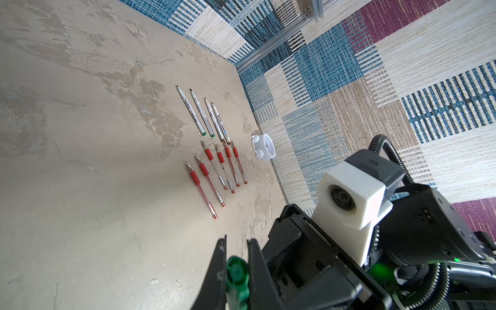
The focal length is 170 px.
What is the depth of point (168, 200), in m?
0.318
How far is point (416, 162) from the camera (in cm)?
59.7
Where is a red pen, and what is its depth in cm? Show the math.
Pixel: (190, 169)
Endpoints: (186, 161), (216, 218)
Size in the image = sqrt((216 - 186)^2 + (218 - 161)^2) = 64 px
Real size: about 13.9 cm
Depth = focal length * real size / size in the image = 170 * 13.9 / 64 = 36.9 cm
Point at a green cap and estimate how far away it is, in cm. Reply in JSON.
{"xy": [236, 266], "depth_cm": 7.3}
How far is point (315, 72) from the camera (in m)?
0.720
